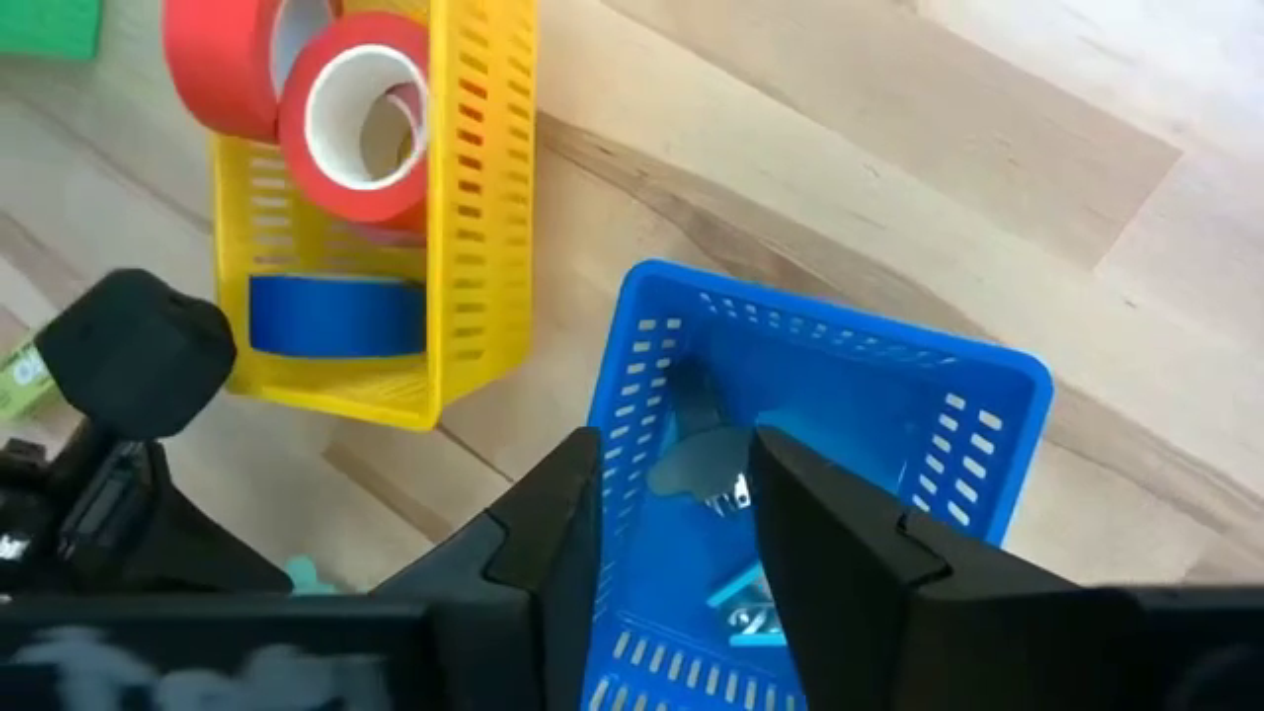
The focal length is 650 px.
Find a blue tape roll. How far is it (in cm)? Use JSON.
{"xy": [322, 315], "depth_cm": 20.7}
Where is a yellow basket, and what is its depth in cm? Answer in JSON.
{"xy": [279, 237], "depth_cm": 24.5}
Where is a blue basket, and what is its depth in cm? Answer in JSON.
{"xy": [911, 401], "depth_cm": 21.8}
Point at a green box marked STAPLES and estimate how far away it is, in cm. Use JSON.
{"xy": [28, 386], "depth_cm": 30.7}
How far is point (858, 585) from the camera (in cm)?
6.8
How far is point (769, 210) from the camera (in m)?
0.23
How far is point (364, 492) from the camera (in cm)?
28.0
